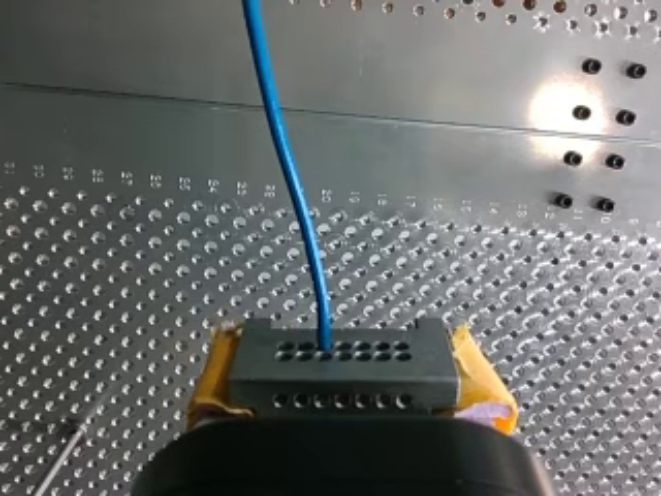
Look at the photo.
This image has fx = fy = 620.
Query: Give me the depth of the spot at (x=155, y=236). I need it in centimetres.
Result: about 44.8 cm
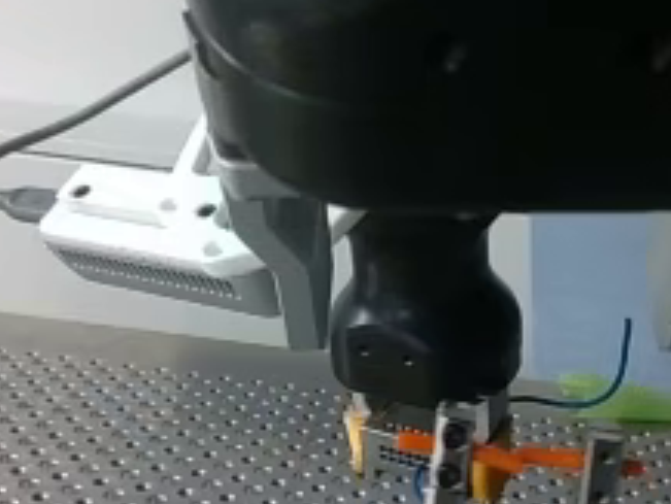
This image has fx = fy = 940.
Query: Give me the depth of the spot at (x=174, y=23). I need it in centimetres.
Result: about 129.8 cm
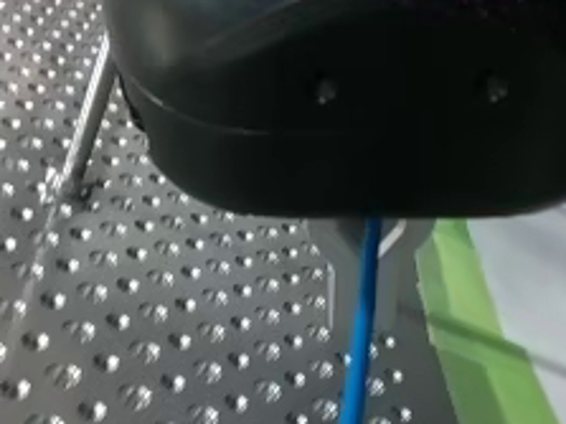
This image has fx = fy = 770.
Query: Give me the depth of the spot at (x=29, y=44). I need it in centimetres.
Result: about 38.5 cm
